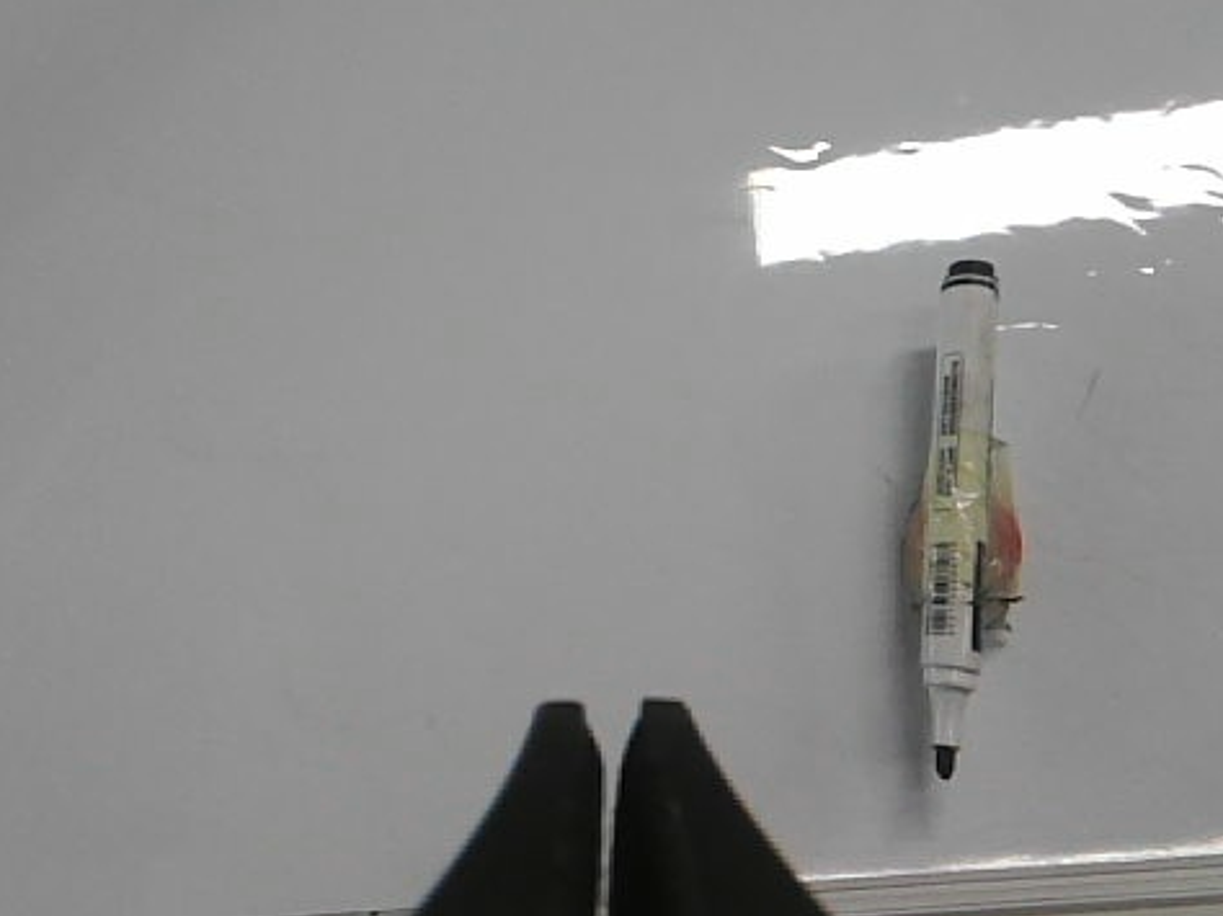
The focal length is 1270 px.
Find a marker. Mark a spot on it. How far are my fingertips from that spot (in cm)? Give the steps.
Where the fingertips would meet: pixel (605, 792), depth ≈ 11.6 cm
Marker: pixel (955, 501), depth ≈ 32.3 cm
Ahead = object depth − fingertip depth = 32.3 − 11.6 = 20.7 cm
Right of the fingertips ≈ 8.8 cm
Down from the fingertips ≈ -1.5 cm
Straight-line distance = √(ahead² + right² + down²) = √(20.7² + 8.8² + (-1.5)²) = 22.5 cm
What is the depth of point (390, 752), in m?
0.335
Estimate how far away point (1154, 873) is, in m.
0.315
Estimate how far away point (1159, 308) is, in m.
0.370
